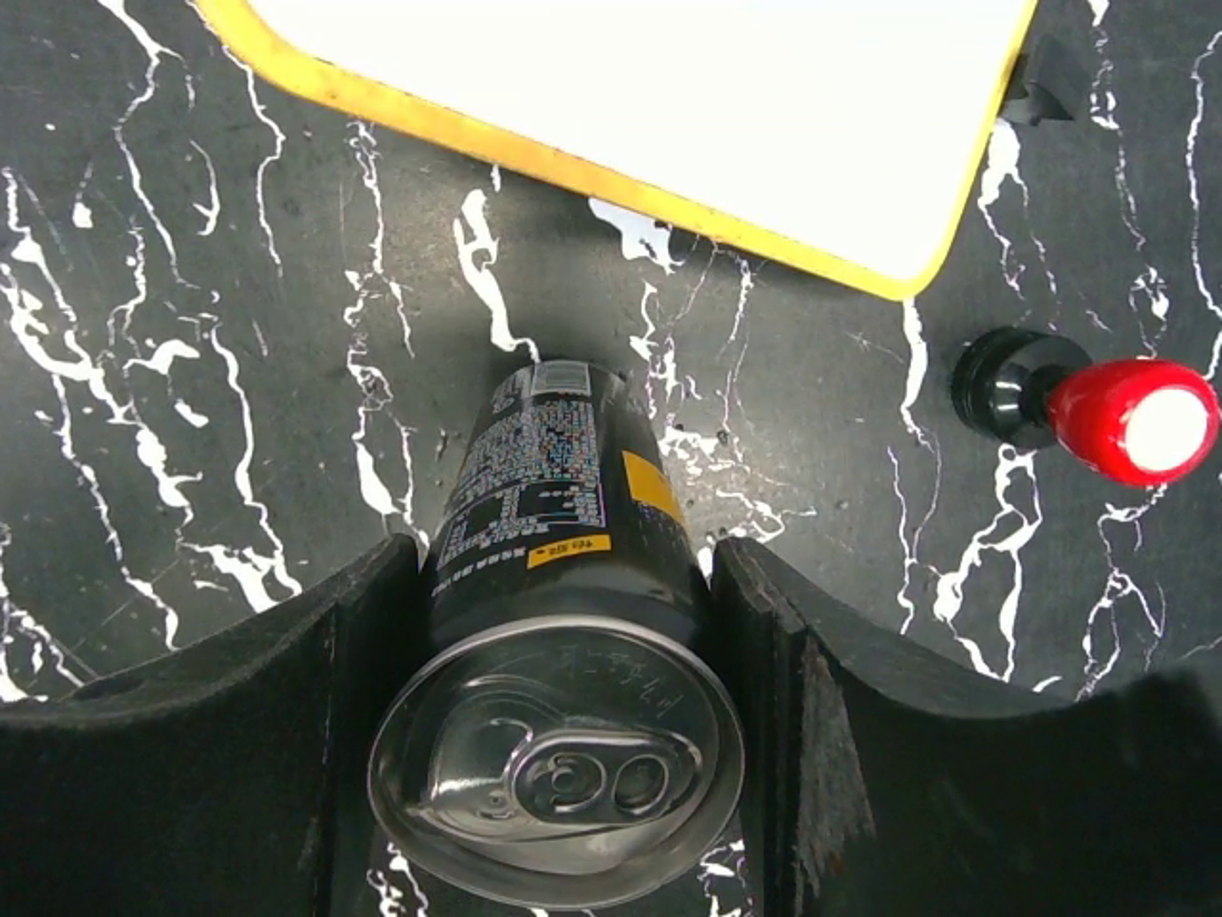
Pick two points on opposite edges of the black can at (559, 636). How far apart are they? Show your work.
Physical size ≈ 4.5 cm
Edge pixels: (430, 600), (716, 680)
Apparent size = √((716 − 430)² + (680 − 600)²) = 297 px
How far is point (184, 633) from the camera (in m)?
0.27
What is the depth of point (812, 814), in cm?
8.2
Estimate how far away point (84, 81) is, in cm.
22.2
